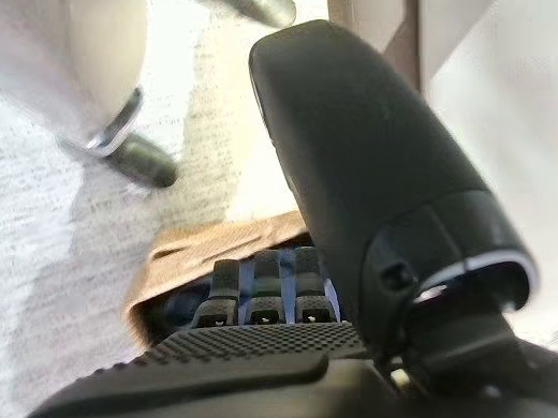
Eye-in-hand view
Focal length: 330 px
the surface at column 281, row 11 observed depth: 639 mm
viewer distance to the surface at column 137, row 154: 642 mm
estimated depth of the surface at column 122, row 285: 713 mm
